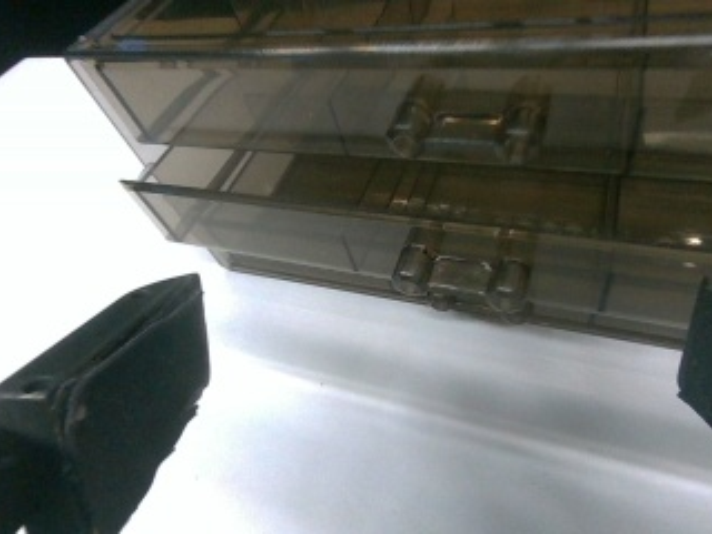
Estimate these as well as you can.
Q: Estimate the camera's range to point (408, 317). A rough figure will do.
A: approximately 7 inches
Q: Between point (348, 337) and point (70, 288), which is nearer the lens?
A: point (348, 337)
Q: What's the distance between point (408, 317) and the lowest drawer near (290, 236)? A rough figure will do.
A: approximately 2 inches
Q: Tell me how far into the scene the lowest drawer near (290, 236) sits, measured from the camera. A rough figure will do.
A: approximately 6 inches
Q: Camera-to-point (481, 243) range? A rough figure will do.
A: approximately 5 inches
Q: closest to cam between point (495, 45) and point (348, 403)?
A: point (495, 45)
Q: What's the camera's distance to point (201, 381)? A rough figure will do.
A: approximately 3 inches
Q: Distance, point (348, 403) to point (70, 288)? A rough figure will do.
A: approximately 6 inches
